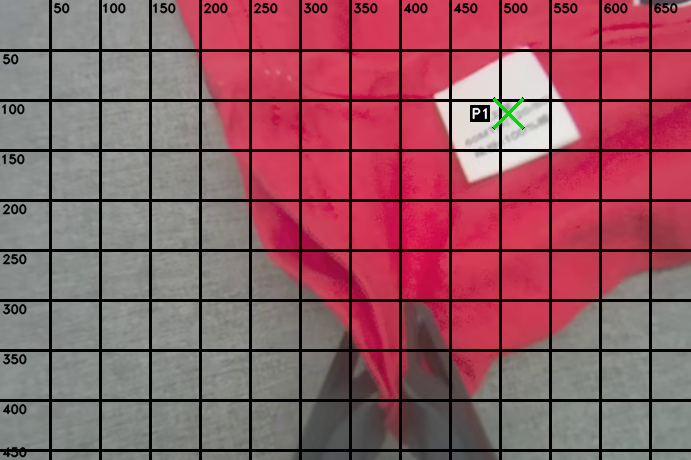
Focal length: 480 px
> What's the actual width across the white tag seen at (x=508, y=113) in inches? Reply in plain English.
For the white tag seen at (x=508, y=113), the width is 1.2 inches.
